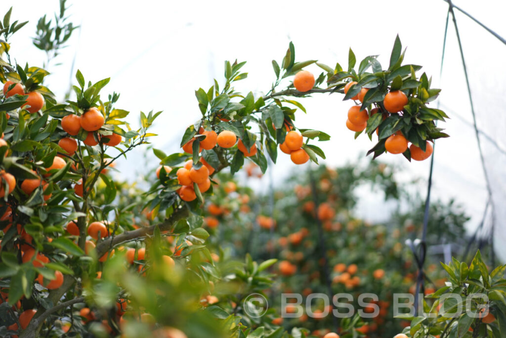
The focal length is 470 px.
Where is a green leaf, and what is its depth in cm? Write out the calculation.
Location: (67, 246)
Opposite edges: (53, 240), (84, 253)
Span in pixels = sqrt((84 - 53)^2 + (253 - 240)^2) = 34 px
Real span ≈ 7.3 cm
Distance from the camera = focal length * real span / span in pixels = 470 * 7.3 / 34 = 100.9 cm
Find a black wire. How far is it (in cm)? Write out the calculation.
Location: (426, 211)
Opposite edges: (416, 314), (446, 13)
Span in pixels = sqrt((446 - 416)^2 + (314 - 13)^2) = 302 px
Real span ≈ 113.2 cm
Distance from the camera = focal length * real span / span in pixels = 470 * 113.2 / 302 = 176.2 cm
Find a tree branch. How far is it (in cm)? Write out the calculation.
Location: (140, 232)
Opposite edges: (97, 249), (188, 213)
Span in pixels = sqrt((188 - 97)^2 + (249 - 213)^2) = 98 px
Real span ≈ 28.0 cm
Distance from the camera = focal length * real span / span in pixels = 470 * 28.0 / 98 = 134.3 cm
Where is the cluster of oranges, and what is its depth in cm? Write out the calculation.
Location: (392, 107)
Opposite edges: (344, 88), (427, 158)
Span in pixels = sqrt((427 - 344)^2 + (158 - 88)^2) = 109 px
Real span ≈ 29.2 cm
Distance from the camera = focal length * real span / span in pixels = 470 * 29.2 / 109 = 125.9 cm
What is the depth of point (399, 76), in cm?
121.7
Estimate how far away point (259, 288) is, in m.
1.748
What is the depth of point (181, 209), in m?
1.465
